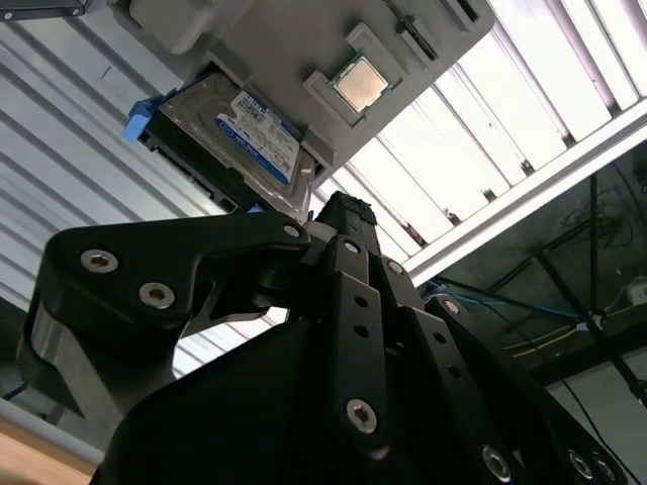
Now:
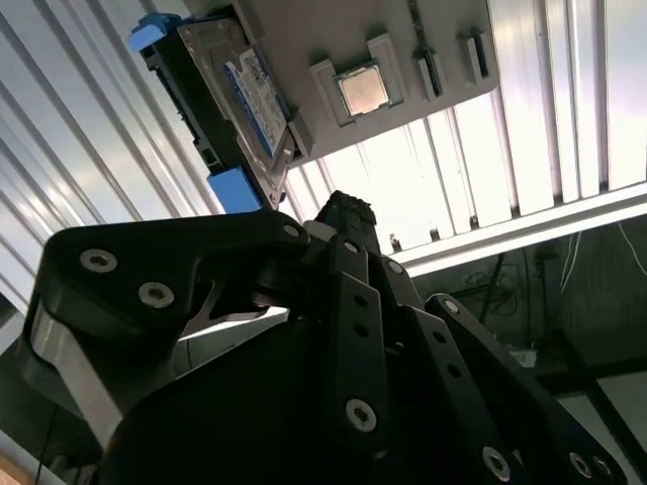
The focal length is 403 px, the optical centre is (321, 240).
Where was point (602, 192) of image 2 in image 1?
out of view
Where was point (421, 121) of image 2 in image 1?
[430, 90]
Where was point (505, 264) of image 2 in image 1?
[602, 191]
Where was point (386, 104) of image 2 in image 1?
[387, 88]
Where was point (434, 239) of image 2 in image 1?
[490, 200]
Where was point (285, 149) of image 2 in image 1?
[303, 169]
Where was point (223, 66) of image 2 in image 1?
[215, 120]
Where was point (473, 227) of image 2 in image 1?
[528, 173]
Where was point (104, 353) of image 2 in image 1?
on the gripper
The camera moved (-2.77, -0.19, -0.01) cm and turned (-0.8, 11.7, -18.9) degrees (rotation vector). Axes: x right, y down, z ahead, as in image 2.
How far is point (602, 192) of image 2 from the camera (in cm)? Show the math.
Same point in image 1: out of view, so can't triangulate
Depth ≈ 37.7 cm
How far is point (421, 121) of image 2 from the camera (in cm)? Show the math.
Same point in image 1: (430, 90)
Lens distortion: small
Without the rotation = (430, 90) rotated by (0.8, -11.7, 18.9) degrees = (388, 119)
Shift in x = 388 - 421 = -33 px
Pixels from centre = 388 - 321 = 67 px
Depth = (focal length × move right - pixels from centre × move ahead) / shift = (403 × (-2.77) - 67 × (-0.01)) / (-33) = (-1116.31 - (-0.67)) / (-33) = -1115.64 / (-33) = 33.8 cm
